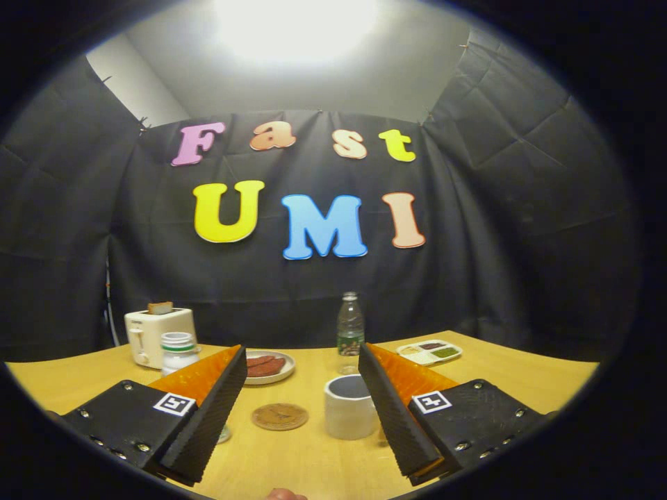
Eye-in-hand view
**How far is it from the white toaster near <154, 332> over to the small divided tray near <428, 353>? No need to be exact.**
About 68 cm.

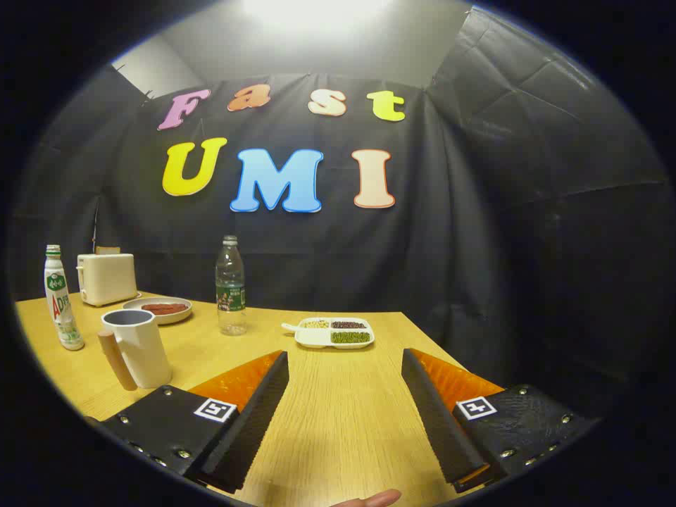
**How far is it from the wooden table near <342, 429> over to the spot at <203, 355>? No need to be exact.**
About 27 cm.

